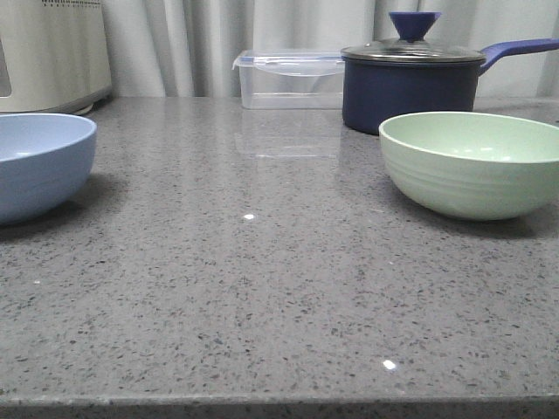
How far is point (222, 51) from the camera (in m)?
0.744
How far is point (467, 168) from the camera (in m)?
0.257
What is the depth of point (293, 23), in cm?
77.9
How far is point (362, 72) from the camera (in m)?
0.500
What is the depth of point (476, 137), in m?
0.366
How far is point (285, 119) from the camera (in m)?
0.648
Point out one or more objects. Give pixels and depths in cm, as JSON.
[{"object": "white curtain", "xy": [161, 48], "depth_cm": 78.9}, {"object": "clear plastic food container", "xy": [299, 79], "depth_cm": 81.6}, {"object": "cream white toaster", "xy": [57, 52], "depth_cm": 52.2}, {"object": "blue saucepan with handle", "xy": [399, 75], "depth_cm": 47.3}]
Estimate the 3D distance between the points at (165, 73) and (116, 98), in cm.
10.8
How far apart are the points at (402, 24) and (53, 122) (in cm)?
39.1
